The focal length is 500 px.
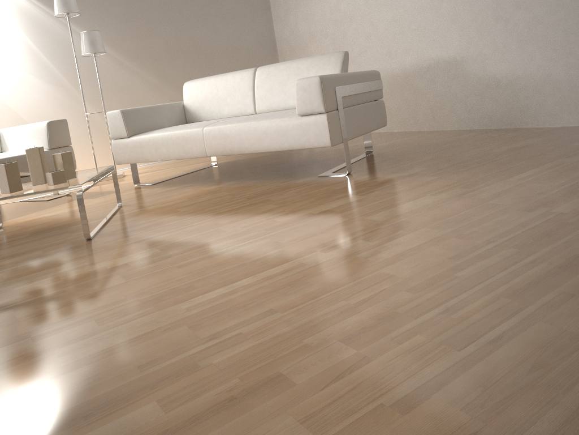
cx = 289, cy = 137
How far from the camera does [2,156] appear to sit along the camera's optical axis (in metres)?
3.32

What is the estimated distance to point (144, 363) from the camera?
3.36 ft

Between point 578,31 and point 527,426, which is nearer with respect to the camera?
point 527,426

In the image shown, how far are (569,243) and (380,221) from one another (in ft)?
2.08

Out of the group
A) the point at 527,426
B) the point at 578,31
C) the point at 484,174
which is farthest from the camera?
the point at 578,31

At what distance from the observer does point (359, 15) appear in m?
4.83

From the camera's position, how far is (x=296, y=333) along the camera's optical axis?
1.05 meters

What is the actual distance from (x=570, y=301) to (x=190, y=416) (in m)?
0.77

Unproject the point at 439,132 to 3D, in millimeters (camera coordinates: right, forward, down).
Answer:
(1243, 4100, -44)

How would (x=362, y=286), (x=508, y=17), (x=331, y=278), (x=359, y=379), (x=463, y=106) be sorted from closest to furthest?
(x=359, y=379) → (x=362, y=286) → (x=331, y=278) → (x=508, y=17) → (x=463, y=106)

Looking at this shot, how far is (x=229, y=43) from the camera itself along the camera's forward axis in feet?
18.8

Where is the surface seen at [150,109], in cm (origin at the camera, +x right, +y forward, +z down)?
(-104, 371, -21)

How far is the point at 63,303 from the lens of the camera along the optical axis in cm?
145

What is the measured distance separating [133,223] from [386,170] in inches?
53.8

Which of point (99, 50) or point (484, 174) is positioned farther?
point (99, 50)

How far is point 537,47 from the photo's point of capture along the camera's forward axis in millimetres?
3444

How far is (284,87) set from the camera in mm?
3494

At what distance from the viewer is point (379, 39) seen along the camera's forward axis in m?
4.66

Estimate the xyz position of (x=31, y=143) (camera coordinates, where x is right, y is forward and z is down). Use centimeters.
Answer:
(-190, 365, 4)

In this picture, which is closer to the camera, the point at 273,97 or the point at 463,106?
the point at 273,97

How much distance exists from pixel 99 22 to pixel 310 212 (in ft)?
12.4

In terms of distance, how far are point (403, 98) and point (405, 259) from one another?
10.9ft

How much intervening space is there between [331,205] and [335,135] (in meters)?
0.65
